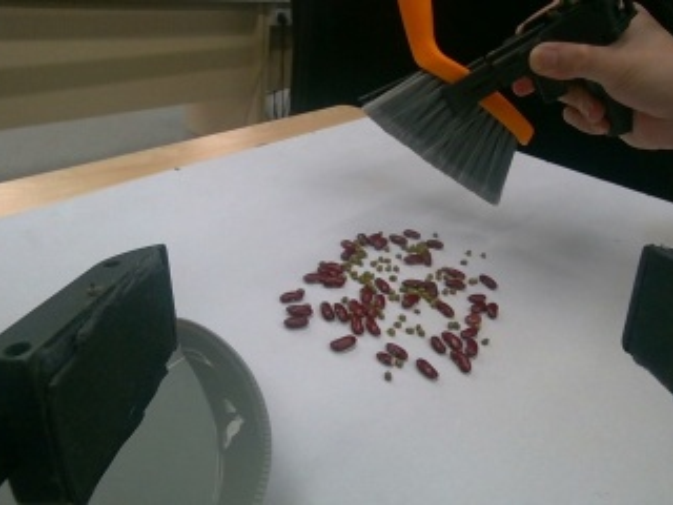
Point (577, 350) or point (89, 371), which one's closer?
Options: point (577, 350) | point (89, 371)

point (89, 371)

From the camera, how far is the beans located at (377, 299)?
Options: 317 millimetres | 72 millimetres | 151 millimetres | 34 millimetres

317 millimetres

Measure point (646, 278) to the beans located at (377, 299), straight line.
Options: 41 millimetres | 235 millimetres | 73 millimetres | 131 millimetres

235 millimetres

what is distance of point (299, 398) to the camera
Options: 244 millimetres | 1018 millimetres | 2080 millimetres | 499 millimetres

244 millimetres

